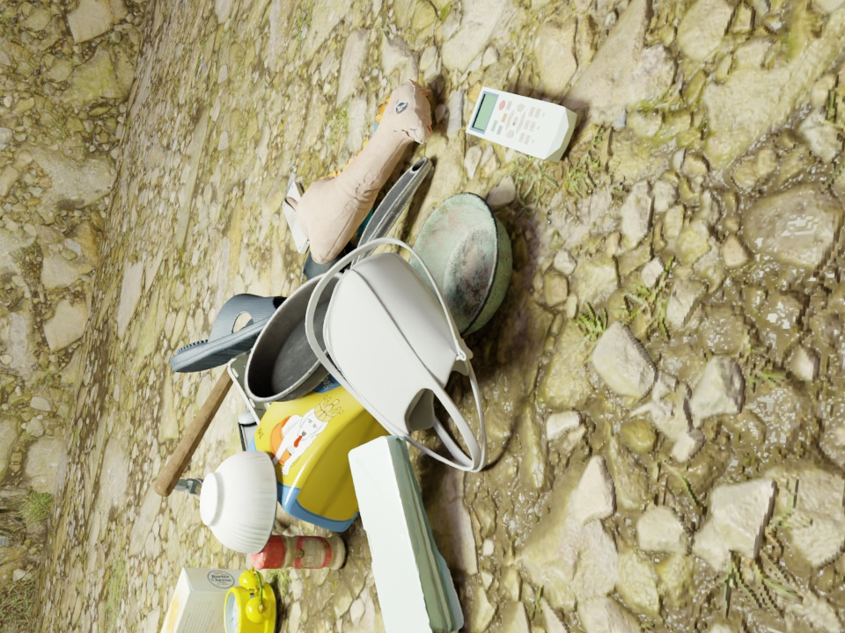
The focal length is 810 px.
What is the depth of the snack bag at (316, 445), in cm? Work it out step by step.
Endpoints: (336, 383), (289, 514)
True size ~ 16.7 cm
Size in pixels = sqrt((336 - 289)**2 + (514 - 383)**2) = 139 px
Distance = focal length * true size / size in pixels = 810 * 16.7 / 139 = 97.3 cm
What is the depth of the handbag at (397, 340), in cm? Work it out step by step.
Endpoints: (364, 243), (478, 471)
True size ~ 24.7 cm
Size in pixels = sqrt((478 - 364)**2 + (471 - 243)**2) = 255 px
Distance = focal length * true size / size in pixels = 810 * 24.7 / 255 = 78.5 cm
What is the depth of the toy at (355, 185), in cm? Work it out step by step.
Endpoints: (425, 89), (307, 242)
True size ~ 24.7 cm
Size in pixels = sqrt((425 - 307)**2 + (242 - 89)**2) = 193 px
Distance = focal length * true size / size in pixels = 810 * 24.7 / 193 = 103.7 cm
